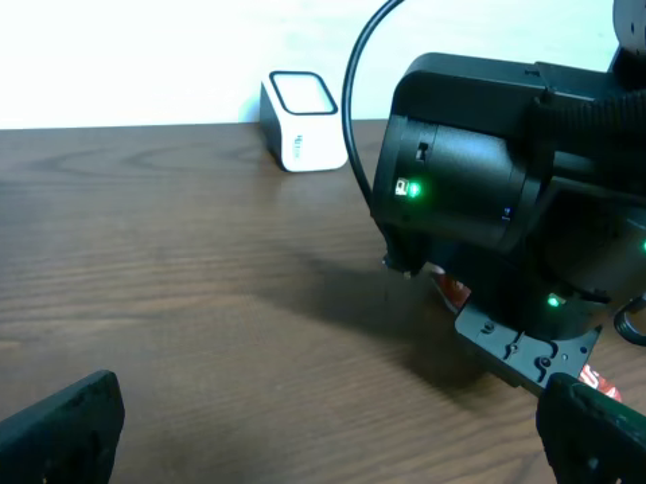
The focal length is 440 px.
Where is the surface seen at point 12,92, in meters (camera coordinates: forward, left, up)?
(0.501, 0.357, 0.172)

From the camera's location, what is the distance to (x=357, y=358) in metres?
0.315

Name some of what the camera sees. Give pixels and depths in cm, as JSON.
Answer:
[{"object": "scanner", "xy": [303, 120], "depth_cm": 49.7}]

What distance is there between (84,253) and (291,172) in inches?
9.81

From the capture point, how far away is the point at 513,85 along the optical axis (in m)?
0.143

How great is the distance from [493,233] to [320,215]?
0.302m

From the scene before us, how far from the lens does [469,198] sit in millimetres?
160

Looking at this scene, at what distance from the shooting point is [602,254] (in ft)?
0.524

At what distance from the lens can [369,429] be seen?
0.888 feet

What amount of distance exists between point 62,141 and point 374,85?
1.447ft

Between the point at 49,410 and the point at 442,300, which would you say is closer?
the point at 49,410

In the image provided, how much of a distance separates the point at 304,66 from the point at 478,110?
51.8 cm

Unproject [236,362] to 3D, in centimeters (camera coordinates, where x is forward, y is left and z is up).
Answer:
(29.7, 5.9, -8.2)

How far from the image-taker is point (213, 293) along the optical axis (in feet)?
1.133

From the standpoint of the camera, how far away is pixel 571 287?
0.182 m

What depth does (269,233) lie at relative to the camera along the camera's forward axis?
1.385 ft

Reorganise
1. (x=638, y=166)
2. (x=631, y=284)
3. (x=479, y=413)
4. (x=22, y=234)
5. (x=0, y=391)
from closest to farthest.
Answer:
(x=638, y=166) < (x=631, y=284) < (x=0, y=391) < (x=479, y=413) < (x=22, y=234)

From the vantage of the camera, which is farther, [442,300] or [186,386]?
[442,300]
